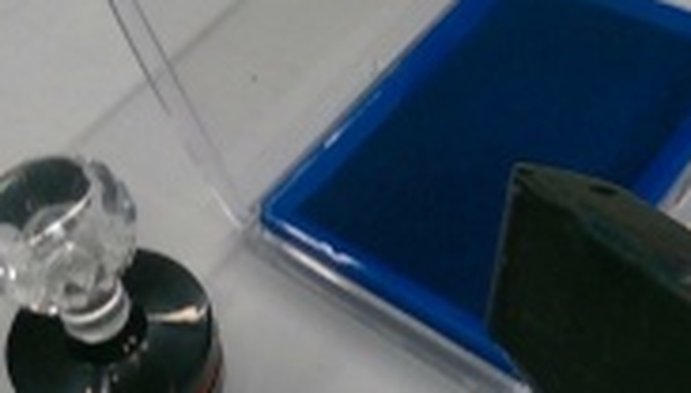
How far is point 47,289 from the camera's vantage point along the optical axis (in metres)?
0.149

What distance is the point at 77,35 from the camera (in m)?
0.296

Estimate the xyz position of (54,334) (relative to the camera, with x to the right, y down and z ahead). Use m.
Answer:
(-0.070, 0.033, 0.188)

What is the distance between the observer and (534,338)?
0.354ft

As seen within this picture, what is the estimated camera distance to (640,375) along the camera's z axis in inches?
3.56

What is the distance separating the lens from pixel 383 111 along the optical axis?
0.248 m

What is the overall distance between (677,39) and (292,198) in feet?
0.407

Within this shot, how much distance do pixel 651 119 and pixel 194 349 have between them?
14.1 centimetres

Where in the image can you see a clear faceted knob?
(111,330)

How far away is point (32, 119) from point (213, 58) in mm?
65

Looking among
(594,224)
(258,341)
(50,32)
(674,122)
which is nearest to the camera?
(594,224)

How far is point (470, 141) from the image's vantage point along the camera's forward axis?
0.241 m

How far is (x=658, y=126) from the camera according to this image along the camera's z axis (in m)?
0.244

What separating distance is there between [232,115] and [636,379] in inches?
7.49

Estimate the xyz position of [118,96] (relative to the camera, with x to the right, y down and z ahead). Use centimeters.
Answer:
(-7.7, -3.5, 27.5)

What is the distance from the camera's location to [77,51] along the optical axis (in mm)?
291

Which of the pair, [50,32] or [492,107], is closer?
[492,107]

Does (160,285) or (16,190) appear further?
(160,285)
